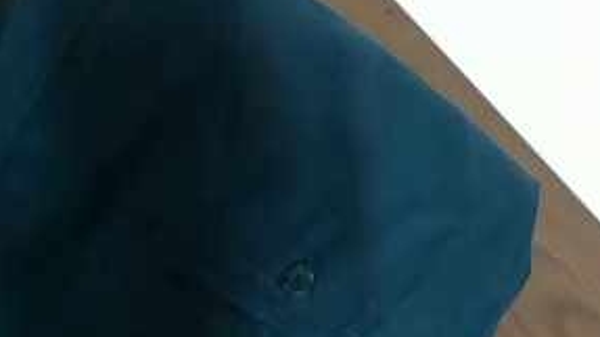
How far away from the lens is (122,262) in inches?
10.17

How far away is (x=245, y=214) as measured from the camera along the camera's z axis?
276 mm

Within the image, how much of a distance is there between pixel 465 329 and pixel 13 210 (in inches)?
7.75

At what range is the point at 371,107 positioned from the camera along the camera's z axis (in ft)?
0.977

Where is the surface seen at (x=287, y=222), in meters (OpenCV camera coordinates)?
(-0.005, 0.023, 0.281)

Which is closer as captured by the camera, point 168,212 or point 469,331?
point 168,212

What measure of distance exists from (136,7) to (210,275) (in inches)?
4.20

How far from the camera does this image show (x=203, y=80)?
0.906 feet

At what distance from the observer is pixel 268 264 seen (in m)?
0.276

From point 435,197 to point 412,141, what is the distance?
0.028m

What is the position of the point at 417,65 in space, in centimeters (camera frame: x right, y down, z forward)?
(8.5, -7.3, 49.4)

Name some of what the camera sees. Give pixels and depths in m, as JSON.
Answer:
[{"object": "small button", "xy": [300, 281], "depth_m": 0.279}]

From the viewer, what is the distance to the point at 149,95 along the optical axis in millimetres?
270

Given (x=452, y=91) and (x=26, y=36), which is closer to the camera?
(x=26, y=36)

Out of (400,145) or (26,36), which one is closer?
(26,36)

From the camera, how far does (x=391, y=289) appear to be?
11.51 inches

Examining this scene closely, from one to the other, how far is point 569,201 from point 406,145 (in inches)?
11.47

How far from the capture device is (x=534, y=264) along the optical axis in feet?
1.631
